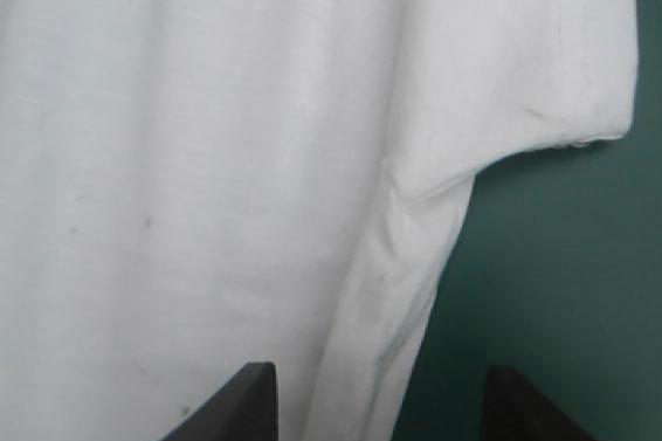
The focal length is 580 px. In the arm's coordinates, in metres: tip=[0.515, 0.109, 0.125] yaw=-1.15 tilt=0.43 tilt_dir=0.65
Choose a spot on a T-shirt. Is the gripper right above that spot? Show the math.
T-shirt: at (174, 174)
Where the gripper would land: (391, 376)
Gap right in the image ≈ -0.070 m
Gap up in the image ≈ 0.060 m
Image right, in the arm's axes = (cos(yaw), sin(yaw)) = (cos(-1.15), sin(-1.15)) = (0.408, -0.913)
Image up, in the arm's axes = (-sin(yaw), cos(yaw)) = (0.913, 0.408)
Move = gap right × image right + gap up × image up = -0.070 × (0.408, -0.913) + 0.060 × (0.913, 0.408) = (0.026, 0.088) m
New position = tip + move = (0.515, 0.109) + (0.026, 0.088) = (0.541, 0.197) m
Distance to move = √(0.026² + 0.088²) = 0.092 m
Lined up (within 0.02 m)? 0.092 ≥ 0.02, so no
